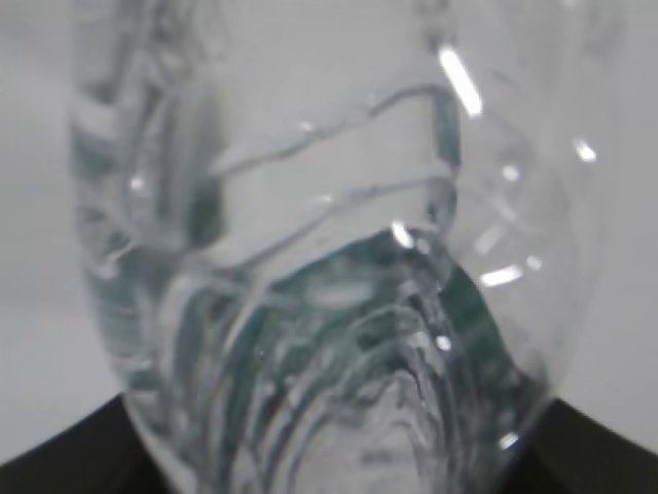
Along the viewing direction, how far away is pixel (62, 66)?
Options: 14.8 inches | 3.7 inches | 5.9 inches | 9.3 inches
9.3 inches

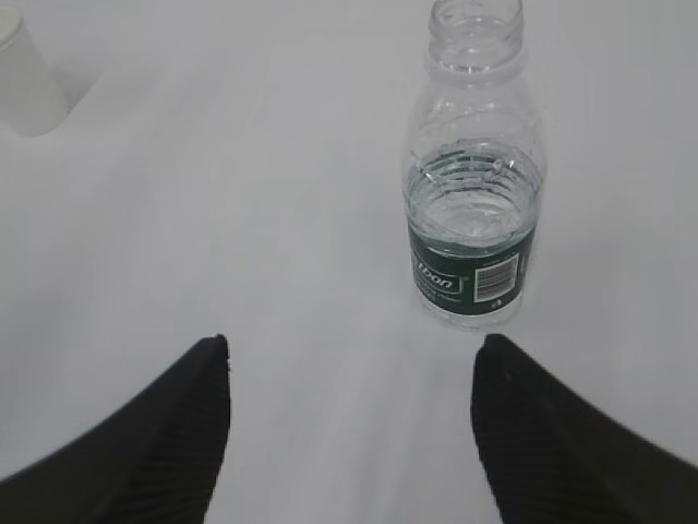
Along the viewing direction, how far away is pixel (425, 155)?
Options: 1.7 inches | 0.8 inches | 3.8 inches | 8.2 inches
8.2 inches

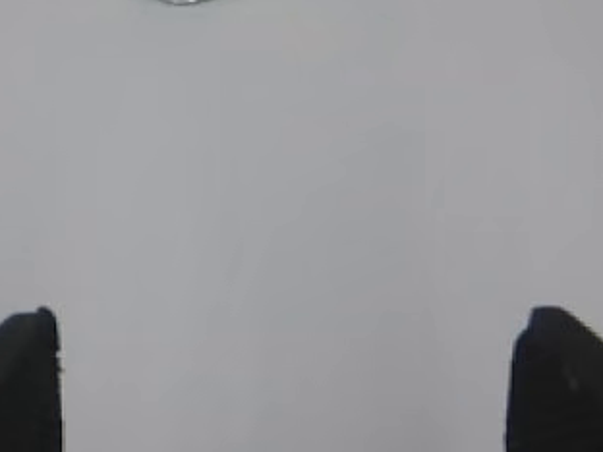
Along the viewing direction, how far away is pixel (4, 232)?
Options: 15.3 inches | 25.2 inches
15.3 inches

